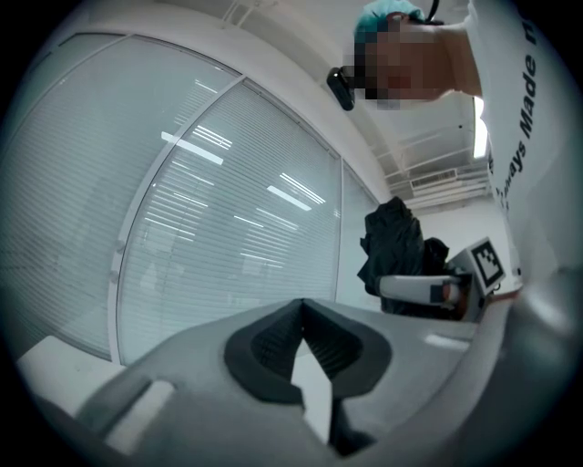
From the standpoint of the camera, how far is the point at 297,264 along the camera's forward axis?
861 mm

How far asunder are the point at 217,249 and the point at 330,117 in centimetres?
206.4

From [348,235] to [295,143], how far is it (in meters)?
0.968

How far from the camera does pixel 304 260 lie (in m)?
0.904

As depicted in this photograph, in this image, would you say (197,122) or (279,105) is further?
(279,105)

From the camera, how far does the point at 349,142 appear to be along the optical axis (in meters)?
1.736

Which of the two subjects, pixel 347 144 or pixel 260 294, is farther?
pixel 347 144

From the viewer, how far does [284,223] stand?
2.749 ft

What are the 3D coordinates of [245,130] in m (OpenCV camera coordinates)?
(-0.305, -0.653, 0.731)

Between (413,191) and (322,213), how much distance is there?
283.4 centimetres

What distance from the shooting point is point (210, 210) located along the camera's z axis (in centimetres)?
58.2

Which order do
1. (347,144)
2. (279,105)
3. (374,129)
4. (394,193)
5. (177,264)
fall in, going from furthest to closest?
(394,193) > (374,129) > (347,144) > (279,105) > (177,264)

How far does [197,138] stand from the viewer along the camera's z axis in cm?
54.5

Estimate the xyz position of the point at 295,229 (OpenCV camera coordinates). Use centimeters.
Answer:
(1.4, -2.5, 88.8)

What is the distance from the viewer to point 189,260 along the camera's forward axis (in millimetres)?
500

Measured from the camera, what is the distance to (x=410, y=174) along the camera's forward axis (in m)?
2.655

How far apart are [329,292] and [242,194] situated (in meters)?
0.936

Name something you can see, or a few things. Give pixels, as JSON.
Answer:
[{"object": "umbrella", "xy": [397, 245]}]
